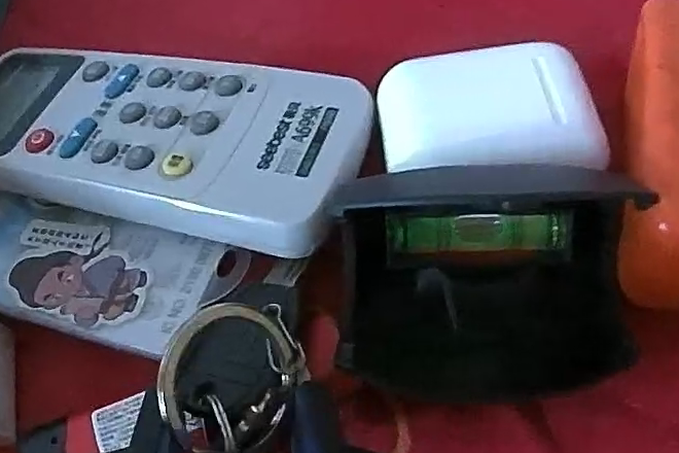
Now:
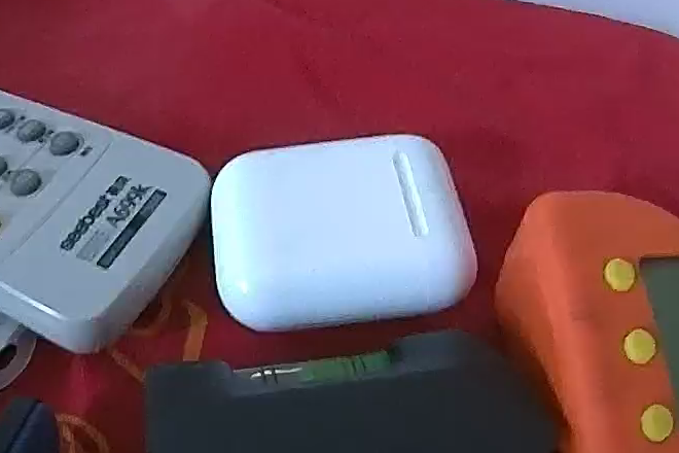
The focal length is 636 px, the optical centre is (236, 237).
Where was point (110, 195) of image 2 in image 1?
[288, 118]
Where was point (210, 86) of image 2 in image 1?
[334, 11]
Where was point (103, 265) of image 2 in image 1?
[302, 174]
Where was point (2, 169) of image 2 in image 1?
[177, 116]
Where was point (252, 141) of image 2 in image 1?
[396, 55]
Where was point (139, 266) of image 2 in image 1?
[335, 169]
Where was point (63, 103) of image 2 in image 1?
[207, 54]
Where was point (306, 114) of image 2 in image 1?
[424, 19]
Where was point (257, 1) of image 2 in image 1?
out of view
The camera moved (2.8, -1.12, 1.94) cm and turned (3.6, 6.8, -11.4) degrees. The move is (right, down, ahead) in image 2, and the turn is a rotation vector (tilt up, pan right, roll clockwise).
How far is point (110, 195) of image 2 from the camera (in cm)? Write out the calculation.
Match in image 1: (288, 118)
Lens distortion: small
With the camera's turn undone = (288, 118) rotated by (-3.6, -6.8, 11.4) degrees = (231, 164)
Shift in x = 231 - 110 = 121 px
Pixels from centre = 231 - 236 = -5 px
Depth = (focal length * move right - pixels from centre * move ahead) / shift = (636 * 2.8 - (-5) * 1.94) / 121 = (1780.8 - (-9.7)) / 121 = 1790.5 / 121 = 14.8 cm
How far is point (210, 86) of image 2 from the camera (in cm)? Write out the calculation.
Match in image 1: (334, 11)
Lens distortion: too large to triangulate
Depth: about 17.9 cm
